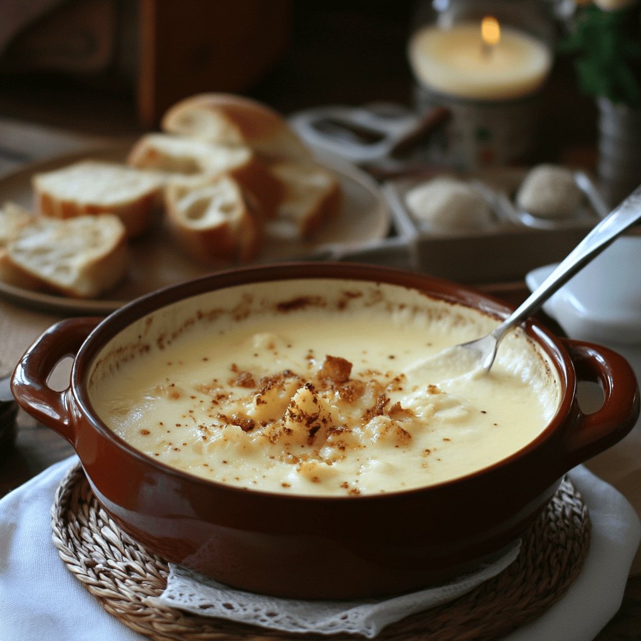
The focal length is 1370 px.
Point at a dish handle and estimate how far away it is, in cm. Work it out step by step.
Location: (42, 372)
Edge pixels: (41, 422), (63, 320)
Size in pixels = sqrt((63 - 41)^2 + (422 - 320)^2) = 104 px
True size ≈ 3.8 cm
Depth = focal length * true size / size in pixels = 1370 * 3.8 / 104 = 50.1 cm
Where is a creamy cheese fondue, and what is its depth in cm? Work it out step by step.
Location: (320, 394)
Edge pixels: (89, 387), (558, 397)
Size in pixels = sqrt((558 - 89)^2 + (397 - 387)^2) = 469 px
True size ≈ 18.3 cm
Depth = focal length * true size / size in pixels = 1370 * 18.3 / 469 = 53.5 cm
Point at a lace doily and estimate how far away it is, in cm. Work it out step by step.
Location: (315, 611)
Edge pixels: (163, 604), (517, 555)
Size in pixels = sqrt((517 - 163)^2 + (604 - 555)^2) = 357 px
True size ≈ 12.1 cm
Depth = focal length * true size / size in pixels = 1370 * 12.1 / 357 = 46.4 cm
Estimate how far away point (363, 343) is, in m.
0.587
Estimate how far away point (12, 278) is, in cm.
75.5
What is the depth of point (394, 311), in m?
0.592
